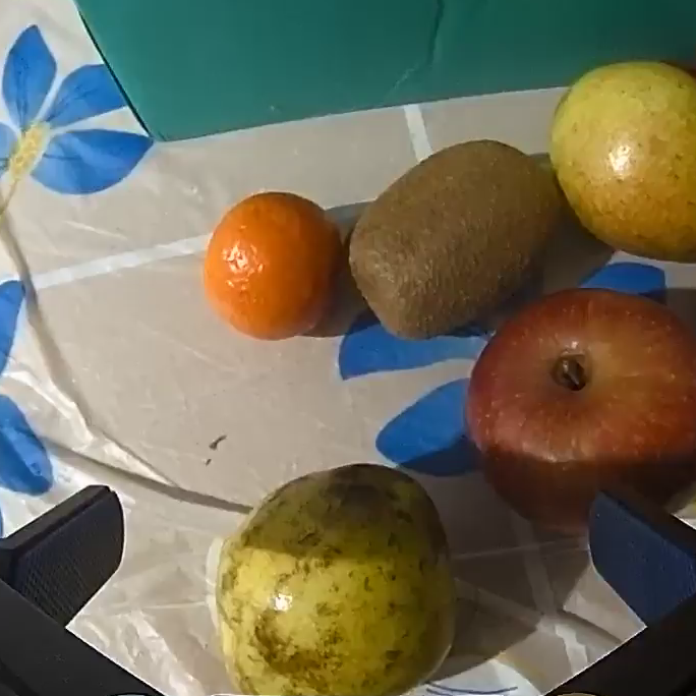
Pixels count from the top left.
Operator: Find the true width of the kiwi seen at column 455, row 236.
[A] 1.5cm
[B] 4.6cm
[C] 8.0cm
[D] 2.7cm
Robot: [B]
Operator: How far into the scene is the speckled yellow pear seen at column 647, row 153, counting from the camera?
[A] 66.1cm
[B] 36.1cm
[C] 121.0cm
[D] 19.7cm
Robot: [D]
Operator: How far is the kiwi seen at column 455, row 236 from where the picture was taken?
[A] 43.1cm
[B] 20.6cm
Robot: [B]
